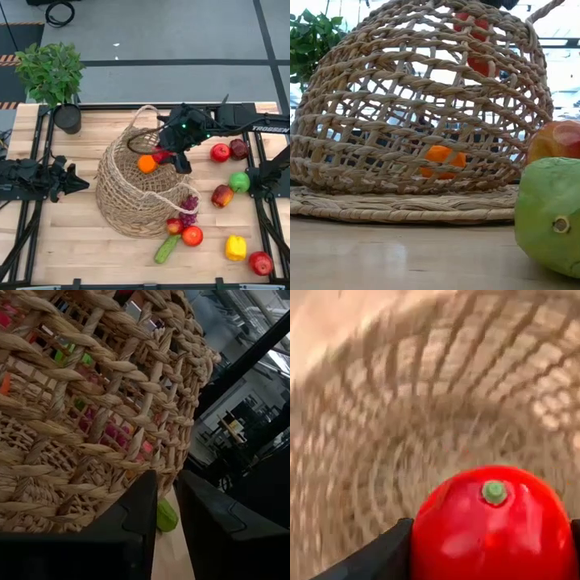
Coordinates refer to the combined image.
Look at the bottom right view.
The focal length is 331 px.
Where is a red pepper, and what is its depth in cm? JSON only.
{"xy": [492, 557], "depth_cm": 8.0}
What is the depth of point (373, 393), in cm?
34.0
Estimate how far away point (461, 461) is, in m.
0.385
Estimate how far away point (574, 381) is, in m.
0.295
